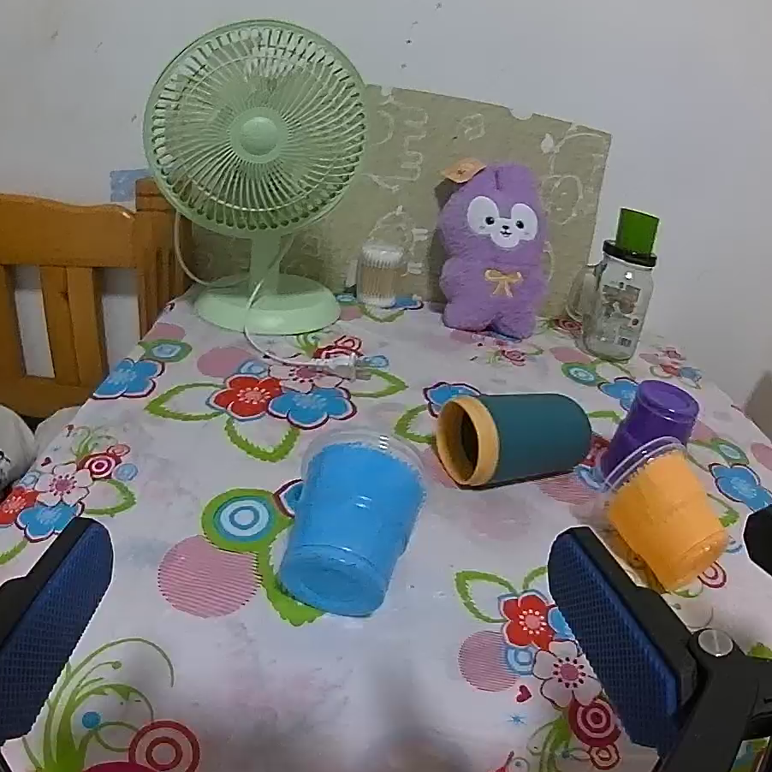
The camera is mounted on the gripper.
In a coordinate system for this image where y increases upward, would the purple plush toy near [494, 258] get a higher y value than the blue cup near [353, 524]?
yes
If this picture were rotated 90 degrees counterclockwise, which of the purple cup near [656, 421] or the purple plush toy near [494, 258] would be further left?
the purple plush toy
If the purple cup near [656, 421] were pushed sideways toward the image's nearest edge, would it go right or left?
right
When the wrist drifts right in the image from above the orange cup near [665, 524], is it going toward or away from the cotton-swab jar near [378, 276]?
away from
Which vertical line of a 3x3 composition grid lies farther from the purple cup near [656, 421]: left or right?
left
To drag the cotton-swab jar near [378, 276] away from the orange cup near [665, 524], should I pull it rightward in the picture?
no
